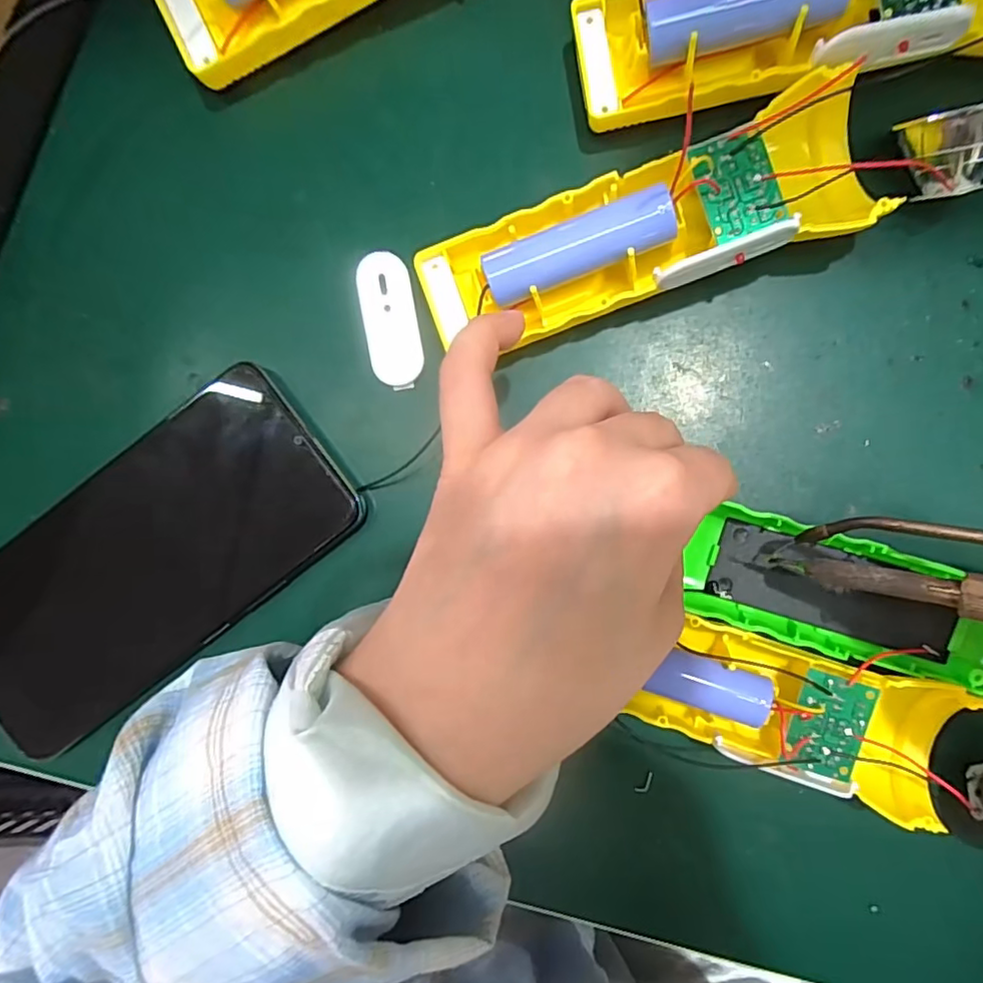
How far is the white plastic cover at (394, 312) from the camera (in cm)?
21.3
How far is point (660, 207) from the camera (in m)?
0.182
